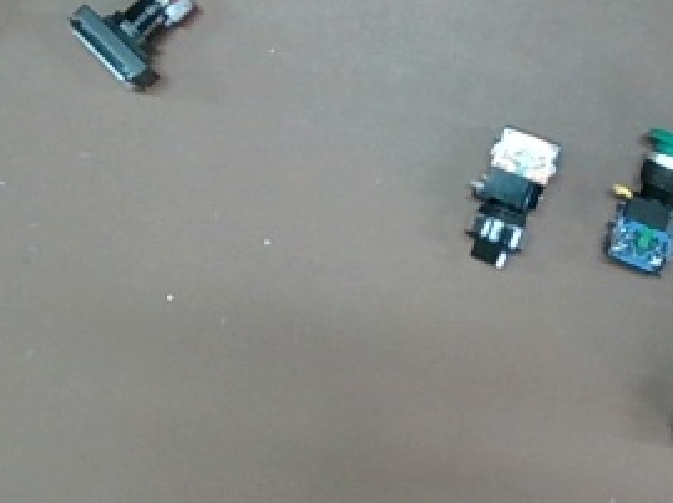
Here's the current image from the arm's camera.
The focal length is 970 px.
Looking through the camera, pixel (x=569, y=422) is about 22 inches away.
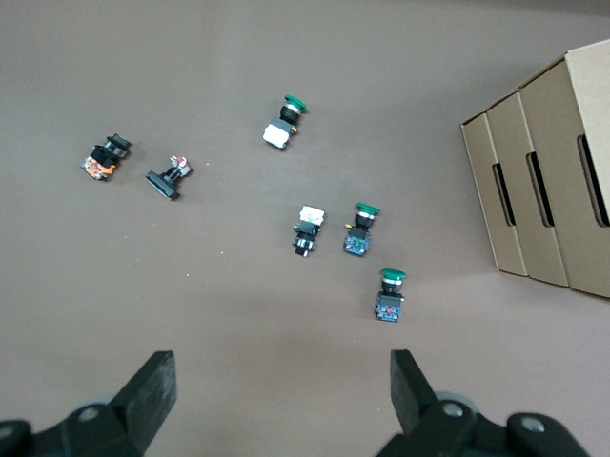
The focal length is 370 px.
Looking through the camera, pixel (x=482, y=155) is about 21 inches away.
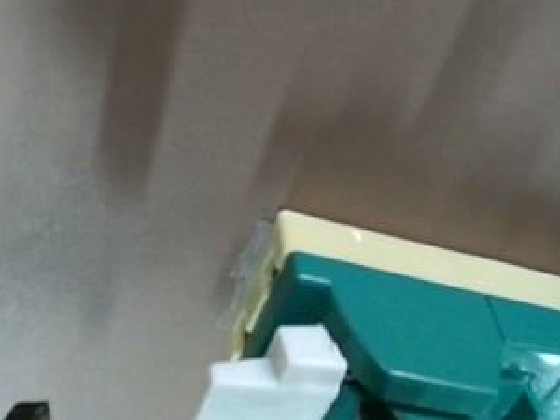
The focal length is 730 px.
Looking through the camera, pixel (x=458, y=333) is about 7 inches away.
